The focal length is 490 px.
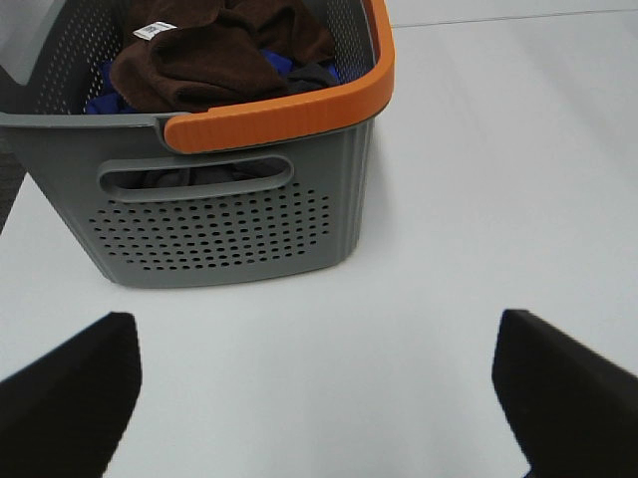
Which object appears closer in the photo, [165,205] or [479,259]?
[165,205]

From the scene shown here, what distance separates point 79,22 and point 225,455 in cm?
40.3

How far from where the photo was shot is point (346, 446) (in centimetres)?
33.9

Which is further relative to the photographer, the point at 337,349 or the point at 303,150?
the point at 337,349

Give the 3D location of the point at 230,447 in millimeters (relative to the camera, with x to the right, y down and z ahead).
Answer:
(-59, 158, 340)

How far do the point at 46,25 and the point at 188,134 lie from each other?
23.7 cm

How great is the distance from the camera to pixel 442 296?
41.6 centimetres

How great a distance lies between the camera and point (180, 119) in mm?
271

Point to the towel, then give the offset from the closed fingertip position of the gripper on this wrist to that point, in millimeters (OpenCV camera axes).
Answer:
(215, 58), offset (-87, -168, 301)

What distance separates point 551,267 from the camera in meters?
0.43

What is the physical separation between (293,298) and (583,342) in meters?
0.23

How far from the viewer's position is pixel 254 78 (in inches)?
16.59

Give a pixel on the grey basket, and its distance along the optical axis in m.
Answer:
[219, 229], 0.358 m

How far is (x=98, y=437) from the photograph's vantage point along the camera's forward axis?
0.327 feet

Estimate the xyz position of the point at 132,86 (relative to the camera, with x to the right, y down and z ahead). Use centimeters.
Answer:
(-15.1, -10.7, 40.4)

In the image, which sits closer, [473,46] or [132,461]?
[132,461]

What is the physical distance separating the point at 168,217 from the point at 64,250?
0.570 ft

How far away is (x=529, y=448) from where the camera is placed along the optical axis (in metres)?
0.11

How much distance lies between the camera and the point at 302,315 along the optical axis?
406 mm
